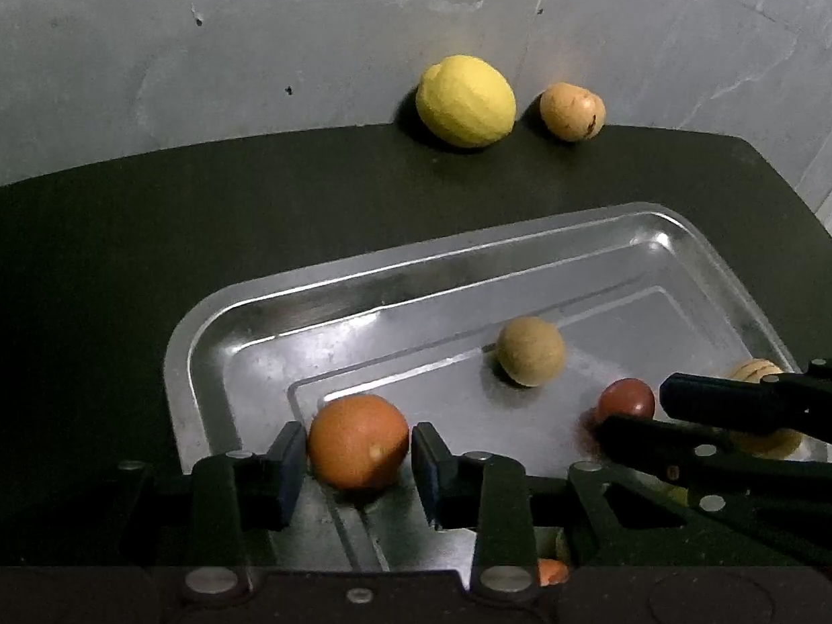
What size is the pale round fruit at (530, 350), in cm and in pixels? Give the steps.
Physical size ≈ 2.9 cm
Edge pixels: (513, 319), (547, 381)
Apparent size = √((547 − 513)² + (381 − 319)²) = 71 px
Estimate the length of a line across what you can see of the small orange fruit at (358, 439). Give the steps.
Physical size ≈ 3.0 cm
Edge pixels: (358, 394), (358, 489)
Apparent size = 489 − 394 = 95 px
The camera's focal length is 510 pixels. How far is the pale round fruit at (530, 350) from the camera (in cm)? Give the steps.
Depth = focal length × physical size / apparent size = 510 × 2.9 / 71 = 20.8 cm
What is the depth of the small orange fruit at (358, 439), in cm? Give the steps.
Depth = focal length × physical size / apparent size = 510 × 3.0 / 95 = 16.1 cm
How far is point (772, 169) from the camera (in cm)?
39.6
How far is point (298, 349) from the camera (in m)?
0.204
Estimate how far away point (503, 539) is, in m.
0.072
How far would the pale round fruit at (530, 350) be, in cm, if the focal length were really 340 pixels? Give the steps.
Depth = focal length × physical size / apparent size = 340 × 2.9 / 71 = 13.9 cm
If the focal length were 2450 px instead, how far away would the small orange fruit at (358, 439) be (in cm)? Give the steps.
Depth = focal length × physical size / apparent size = 2450 × 3.0 / 95 = 77.4 cm
